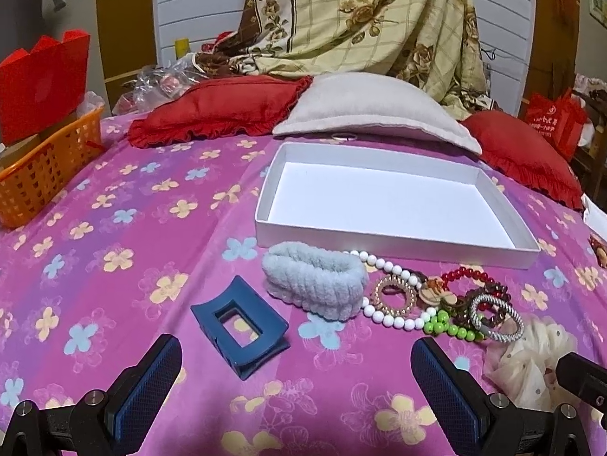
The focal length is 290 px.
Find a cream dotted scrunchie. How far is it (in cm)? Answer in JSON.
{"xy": [527, 361], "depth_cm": 15.2}
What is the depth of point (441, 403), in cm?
8.0
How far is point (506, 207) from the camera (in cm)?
32.7
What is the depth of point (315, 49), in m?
0.83
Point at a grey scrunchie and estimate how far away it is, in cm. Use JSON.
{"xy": [316, 286], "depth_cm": 20.5}
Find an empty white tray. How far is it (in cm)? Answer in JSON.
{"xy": [392, 241], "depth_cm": 26.4}
